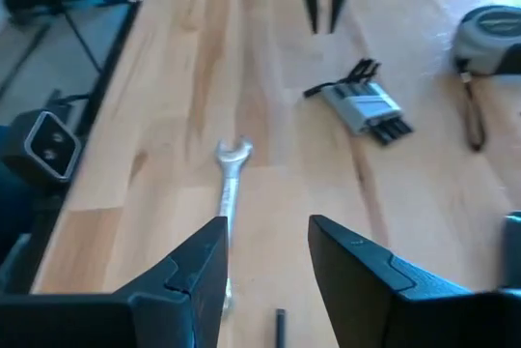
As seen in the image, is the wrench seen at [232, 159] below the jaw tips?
No.
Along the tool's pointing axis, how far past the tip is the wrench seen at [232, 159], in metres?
Estimated 0.141 metres.
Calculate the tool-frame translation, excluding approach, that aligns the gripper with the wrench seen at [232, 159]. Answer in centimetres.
It's 1.8 centimetres left and 2.0 centimetres down.
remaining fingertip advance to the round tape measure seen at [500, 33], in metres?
The round tape measure seen at [500, 33]: 0.168 metres.
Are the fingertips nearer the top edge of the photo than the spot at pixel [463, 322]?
Yes.
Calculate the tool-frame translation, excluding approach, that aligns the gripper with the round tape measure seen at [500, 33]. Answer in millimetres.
Go 190 millimetres right and 74 millimetres up.
